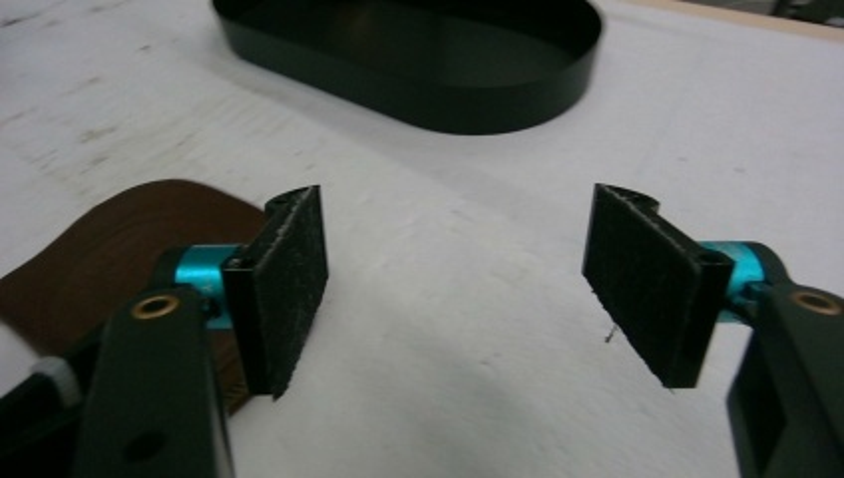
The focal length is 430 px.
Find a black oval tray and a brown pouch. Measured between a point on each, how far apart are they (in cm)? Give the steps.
Black oval tray: pixel (470, 66), depth ≈ 28.8 cm
Brown pouch: pixel (66, 291), depth ≈ 17.2 cm
Offset in the image plane ≈ 22.2 cm
Depth offset = 28.8 − 17.2 = 11.6 cm
Distance = √(offset in the image plane² + depth offset²) = √(22.2² + 11.6²) = 25.0 cm
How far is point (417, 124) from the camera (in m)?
0.246
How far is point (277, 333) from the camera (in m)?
0.083
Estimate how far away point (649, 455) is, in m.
0.132
